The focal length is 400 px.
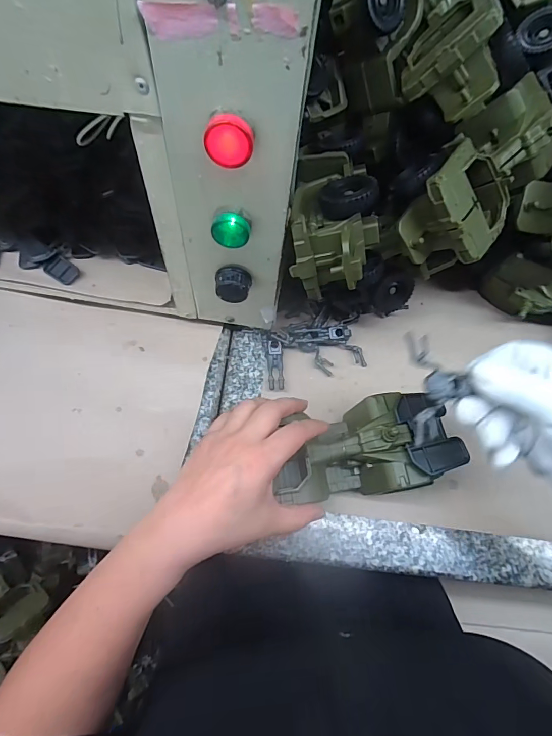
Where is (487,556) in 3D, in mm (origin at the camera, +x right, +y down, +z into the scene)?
(191, 170, 359)

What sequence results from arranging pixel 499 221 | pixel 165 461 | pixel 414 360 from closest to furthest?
pixel 414 360 → pixel 499 221 → pixel 165 461

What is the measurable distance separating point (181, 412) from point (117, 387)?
0.235ft

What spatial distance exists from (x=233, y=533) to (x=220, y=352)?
20.7cm

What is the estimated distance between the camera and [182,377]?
0.410 meters

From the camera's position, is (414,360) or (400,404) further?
(400,404)

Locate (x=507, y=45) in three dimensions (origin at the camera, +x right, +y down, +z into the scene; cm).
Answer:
(17.9, -24.9, 30.8)

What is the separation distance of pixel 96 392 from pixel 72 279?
0.126 meters

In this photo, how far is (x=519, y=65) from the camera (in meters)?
0.319

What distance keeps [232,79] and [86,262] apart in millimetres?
288

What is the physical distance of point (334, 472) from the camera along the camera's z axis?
359 millimetres

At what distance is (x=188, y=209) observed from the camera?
11.45 inches

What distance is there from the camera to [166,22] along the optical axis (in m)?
0.190

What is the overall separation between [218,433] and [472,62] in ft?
1.137

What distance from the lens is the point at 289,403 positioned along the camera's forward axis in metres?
0.321

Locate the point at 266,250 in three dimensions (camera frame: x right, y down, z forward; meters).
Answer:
(-0.007, -0.094, 0.319)

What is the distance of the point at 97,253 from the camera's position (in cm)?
43.3

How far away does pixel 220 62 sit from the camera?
0.203m

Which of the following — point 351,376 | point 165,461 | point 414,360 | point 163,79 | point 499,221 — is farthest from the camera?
point 351,376

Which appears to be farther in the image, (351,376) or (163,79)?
(351,376)

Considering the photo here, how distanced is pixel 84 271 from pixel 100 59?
25.2 centimetres

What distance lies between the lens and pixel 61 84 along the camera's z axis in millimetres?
222

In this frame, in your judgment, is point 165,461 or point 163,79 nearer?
point 163,79
